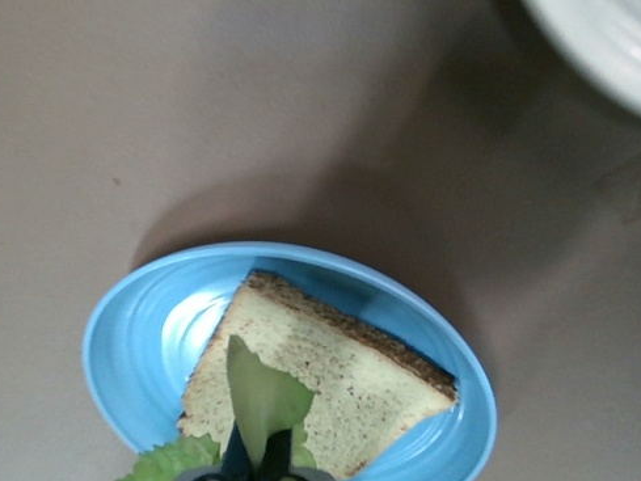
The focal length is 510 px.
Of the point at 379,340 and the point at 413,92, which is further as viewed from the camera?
the point at 379,340

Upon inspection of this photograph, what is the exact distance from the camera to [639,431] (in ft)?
0.798

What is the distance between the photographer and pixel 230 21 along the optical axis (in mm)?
171

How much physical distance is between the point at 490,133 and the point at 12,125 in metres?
0.189

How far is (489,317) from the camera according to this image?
8.69 inches

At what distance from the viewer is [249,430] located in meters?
0.135

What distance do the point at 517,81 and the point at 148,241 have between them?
0.162 m

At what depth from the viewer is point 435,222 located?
20.0 cm

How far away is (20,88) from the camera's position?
19.7cm

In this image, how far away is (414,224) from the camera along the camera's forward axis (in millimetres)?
202

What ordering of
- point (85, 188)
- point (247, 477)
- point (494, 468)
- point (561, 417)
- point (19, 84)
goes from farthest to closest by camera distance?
point (494, 468) > point (561, 417) > point (85, 188) > point (19, 84) > point (247, 477)

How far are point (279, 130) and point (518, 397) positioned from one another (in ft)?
0.556

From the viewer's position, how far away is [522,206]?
0.190 meters

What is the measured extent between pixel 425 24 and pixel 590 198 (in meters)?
0.085

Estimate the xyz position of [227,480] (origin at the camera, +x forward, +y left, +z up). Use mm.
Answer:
(117, 22, -57)

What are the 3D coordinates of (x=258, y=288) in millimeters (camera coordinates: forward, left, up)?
(212, 26, -20)

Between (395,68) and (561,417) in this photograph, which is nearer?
(395,68)

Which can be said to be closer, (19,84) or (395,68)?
(395,68)

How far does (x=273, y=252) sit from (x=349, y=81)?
2.58 inches

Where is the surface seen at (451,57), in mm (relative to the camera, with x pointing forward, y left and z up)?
(165, -41, 58)

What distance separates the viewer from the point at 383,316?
0.213 meters

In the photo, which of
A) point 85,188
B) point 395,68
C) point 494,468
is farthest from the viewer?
point 494,468

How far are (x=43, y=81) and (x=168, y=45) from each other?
0.185ft
